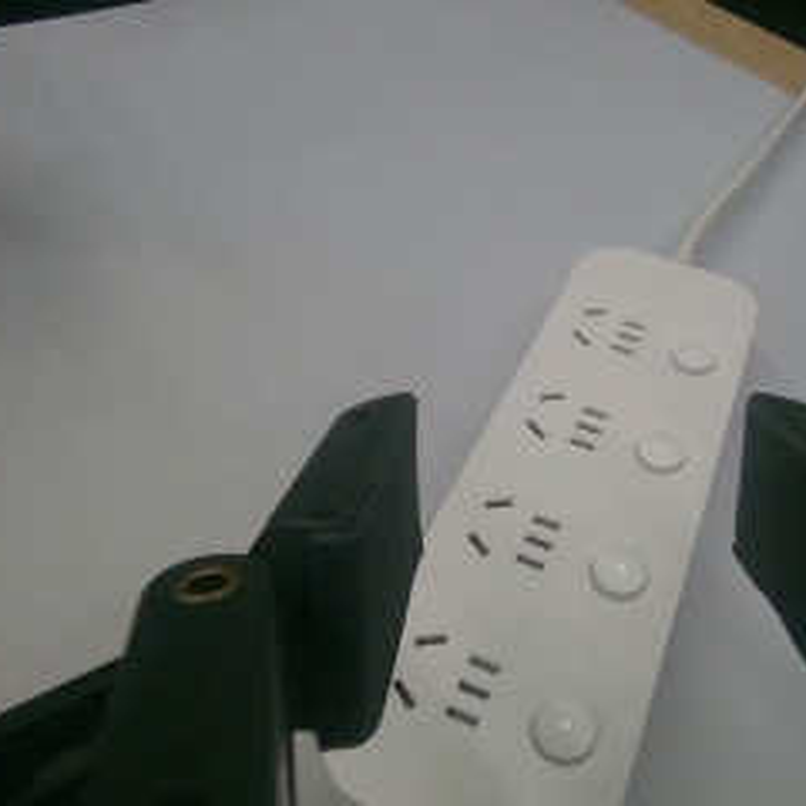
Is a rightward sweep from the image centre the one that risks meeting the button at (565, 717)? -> yes
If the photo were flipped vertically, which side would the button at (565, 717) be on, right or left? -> right
